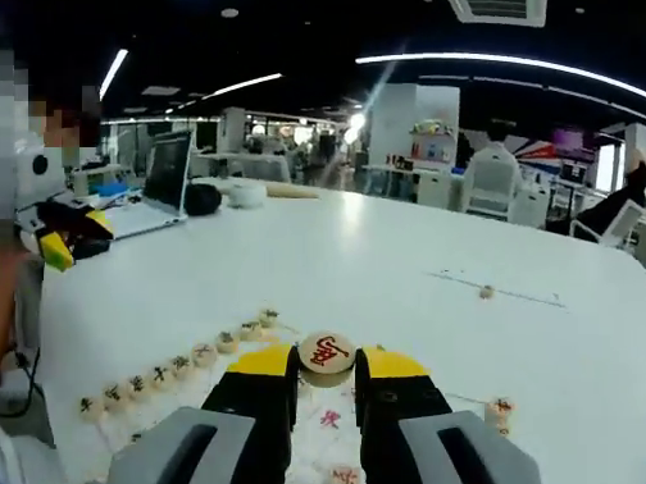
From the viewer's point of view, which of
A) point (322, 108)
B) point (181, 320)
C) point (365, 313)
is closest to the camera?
point (181, 320)

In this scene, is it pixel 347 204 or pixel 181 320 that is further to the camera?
pixel 347 204

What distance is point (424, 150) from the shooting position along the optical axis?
12.167ft

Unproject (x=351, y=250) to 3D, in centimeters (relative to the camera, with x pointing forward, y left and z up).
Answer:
(57.5, -6.1, -1.8)

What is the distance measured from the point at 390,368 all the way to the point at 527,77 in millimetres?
5644

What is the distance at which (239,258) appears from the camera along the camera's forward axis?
1.676ft

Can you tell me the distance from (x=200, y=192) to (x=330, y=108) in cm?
485.0

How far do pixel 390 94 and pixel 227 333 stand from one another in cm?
512.7

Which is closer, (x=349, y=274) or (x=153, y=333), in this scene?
(x=153, y=333)

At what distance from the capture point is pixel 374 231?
0.70 meters

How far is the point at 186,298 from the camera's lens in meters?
0.36

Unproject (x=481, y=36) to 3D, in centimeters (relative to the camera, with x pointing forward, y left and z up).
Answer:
(225.1, -202.9, 256.8)

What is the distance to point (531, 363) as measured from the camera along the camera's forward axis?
0.23 meters

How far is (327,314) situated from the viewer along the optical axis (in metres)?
0.35

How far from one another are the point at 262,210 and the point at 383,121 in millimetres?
4365

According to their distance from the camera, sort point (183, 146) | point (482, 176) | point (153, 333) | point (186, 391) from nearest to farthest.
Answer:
1. point (186, 391)
2. point (153, 333)
3. point (183, 146)
4. point (482, 176)

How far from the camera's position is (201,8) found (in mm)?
1982

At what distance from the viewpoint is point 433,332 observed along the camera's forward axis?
0.31m

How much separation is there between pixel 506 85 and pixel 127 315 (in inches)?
237.76

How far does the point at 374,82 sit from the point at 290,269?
5234 mm

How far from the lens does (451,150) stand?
3502 mm

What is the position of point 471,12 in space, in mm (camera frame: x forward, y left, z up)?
(1547, -1397, 2116)

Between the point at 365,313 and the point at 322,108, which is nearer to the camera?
the point at 365,313
